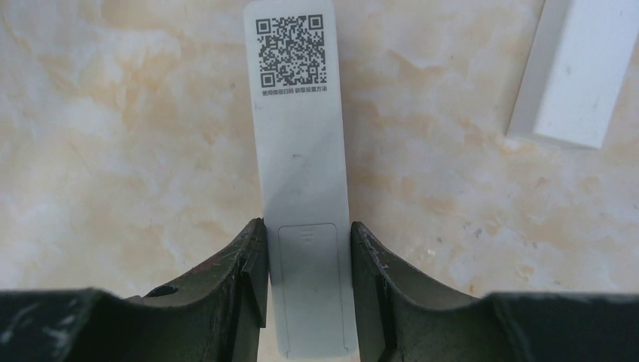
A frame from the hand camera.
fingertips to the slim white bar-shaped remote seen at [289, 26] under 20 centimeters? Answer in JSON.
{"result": true}
